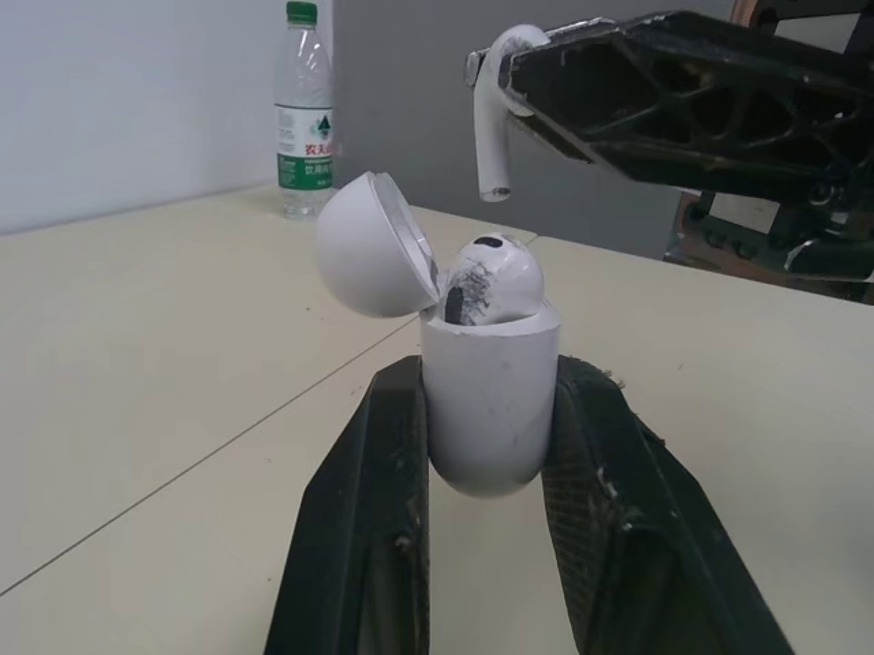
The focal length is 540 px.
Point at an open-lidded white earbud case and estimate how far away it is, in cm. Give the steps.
Position in the image: (489, 324)
Endpoints: (371, 173), (542, 460)
Span in the image = sqrt((542 - 371)^2 + (460 - 173)^2) = 334 px
Real span: about 4.8 cm
Distance from the camera = focal length * real span / span in the image = 540 * 4.8 / 334 = 7.8 cm
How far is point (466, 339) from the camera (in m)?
0.071
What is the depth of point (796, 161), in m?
0.087
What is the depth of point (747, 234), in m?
0.107
